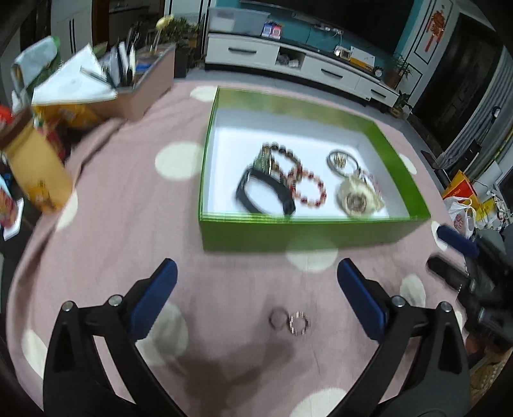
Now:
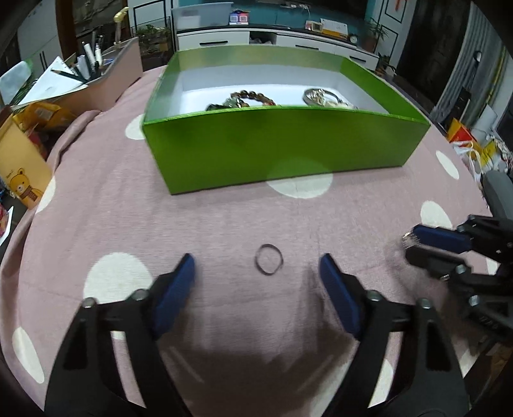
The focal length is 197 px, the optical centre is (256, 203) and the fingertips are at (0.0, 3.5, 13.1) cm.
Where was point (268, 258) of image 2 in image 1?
[279, 319]
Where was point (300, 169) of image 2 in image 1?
[314, 247]
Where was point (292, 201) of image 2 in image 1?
[302, 274]
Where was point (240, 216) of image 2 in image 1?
[261, 281]
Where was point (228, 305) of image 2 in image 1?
[245, 351]
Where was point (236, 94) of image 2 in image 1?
[267, 147]
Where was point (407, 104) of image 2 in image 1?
[416, 192]
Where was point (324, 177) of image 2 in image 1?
[331, 252]
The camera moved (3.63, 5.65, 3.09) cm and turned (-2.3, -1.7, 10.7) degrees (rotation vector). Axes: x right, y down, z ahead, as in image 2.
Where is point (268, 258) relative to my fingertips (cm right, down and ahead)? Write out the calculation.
In image 1: (279, 319)
Lens distortion: too large to triangulate
Estimated depth: about 13.6 cm
Right of the camera = (x - centre x) * depth / focal length = (268 - 256) * 13.6 / 197 = 0.8 cm
Down from the camera = (y - centre y) * depth / focal length = (258 - 203) * 13.6 / 197 = 3.8 cm
Offset = (right, down, depth) - fingertips = (0.8, 3.8, 13.6) - (0.0, 3.5, 13.1) = (0.8, 0.3, 0.5) cm
Between the fingers? yes
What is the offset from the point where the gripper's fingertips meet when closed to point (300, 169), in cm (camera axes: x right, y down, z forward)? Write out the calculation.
In image 1: (314, 247)
Lens distortion: small
Without the rotation = (314, 247) rotated by (2.3, 1.7, -10.7) degrees = (326, 227)
Shift in y = 227 - 169 = 58 px
Pixels from centre = 227 - 203 = 24 px
Depth = (focal length * move down - pixels from centre * move ahead) / shift = (197 * 5.65 - 24 * 3.09) / 58 = (1113.05 - 74.16) / 58 = 1038.89 / 58 = 17.9 cm
Right of the camera = (x - centre x) * depth / focal length = (300 - 256) * 17.9 / 197 = 4.0 cm
Down from the camera = (y - centre y) * depth / focal length = (169 - 203) * 17.9 / 197 = -3.1 cm
Offset = (right, down, depth) - fingertips = (4.0, -3.1, 17.9) - (0.0, 3.5, 13.1) = (4.0, -6.6, 4.8) cm
Between the fingers? no
